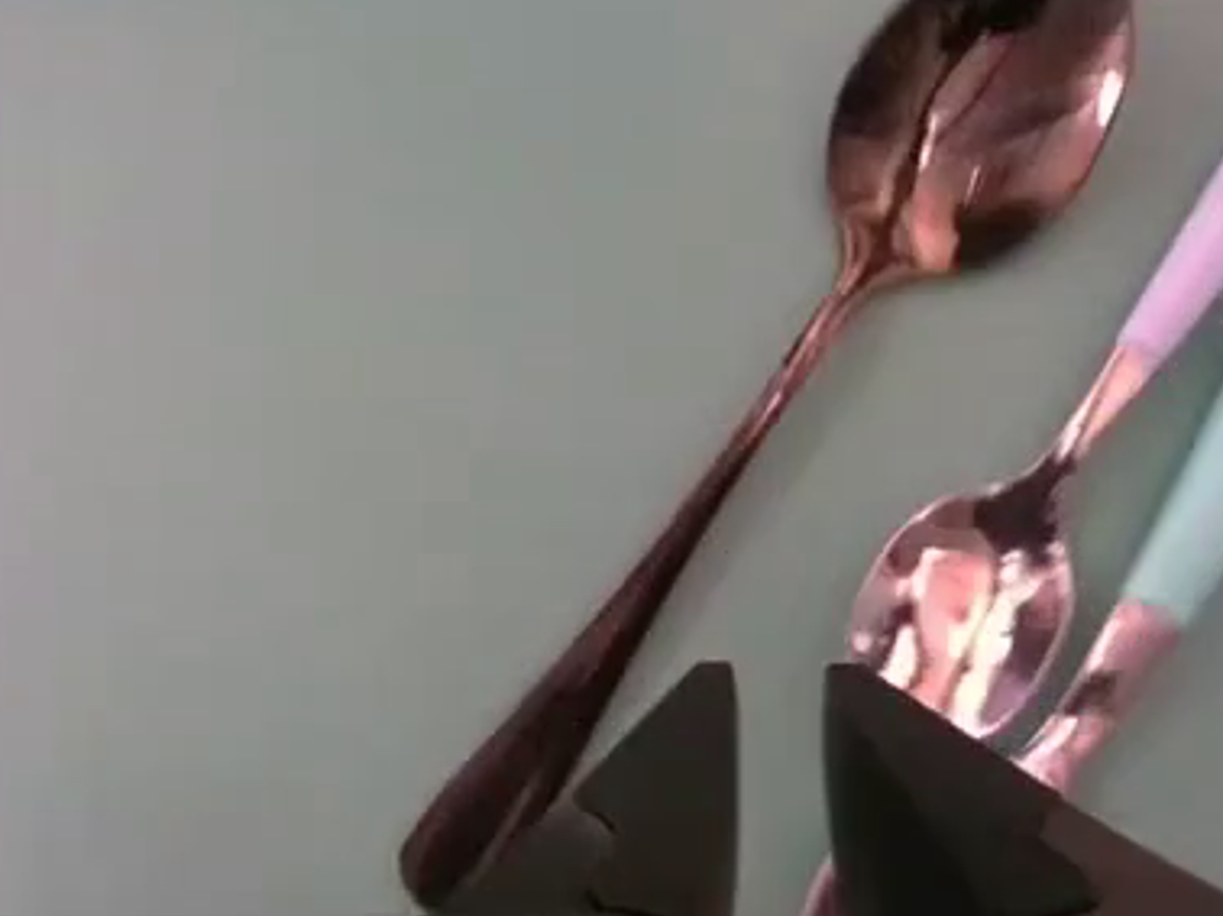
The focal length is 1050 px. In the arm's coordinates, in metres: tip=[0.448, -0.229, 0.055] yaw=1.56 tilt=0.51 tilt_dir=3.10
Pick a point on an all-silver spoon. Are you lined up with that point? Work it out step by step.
All-silver spoon: pixel (736, 458)
Spot straight below the gripper: (749, 704)
Gap right in the picture ≈ -0.002 m
Gap up in the picture ≈ 0.037 m
Picture right, in the arm's axes = (cos(yaw), sin(yaw)) = (cos(1.56), sin(1.56)) = (0.011, 1.000)
Picture up, in the arm's axes = (-sin(yaw), cos(yaw)) = (-1.000, 0.011)
Move = gap right × picture right + gap up × picture up = -0.002 × (0.011, 1.000) + 0.037 × (-1.000, 0.011) = (-0.037, -0.002) m
Target = tip + move = (0.448, -0.229) + (-0.037, -0.002) = (0.411, -0.231) m
Length of the move = √((-0.037)² + (-0.002)²) = 0.037 m
Lined up (within 0.02 m)? 0.037 ≥ 0.02, so no
